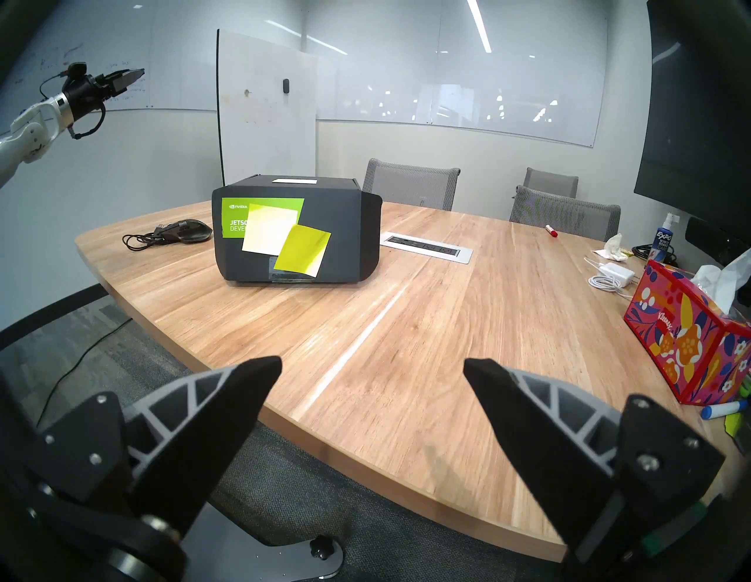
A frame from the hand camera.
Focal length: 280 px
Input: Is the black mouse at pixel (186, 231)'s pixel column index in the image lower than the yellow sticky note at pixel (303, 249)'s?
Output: yes
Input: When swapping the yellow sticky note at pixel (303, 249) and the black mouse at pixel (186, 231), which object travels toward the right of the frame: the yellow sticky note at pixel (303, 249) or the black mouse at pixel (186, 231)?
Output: the black mouse
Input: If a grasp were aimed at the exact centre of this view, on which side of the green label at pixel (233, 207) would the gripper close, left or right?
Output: right
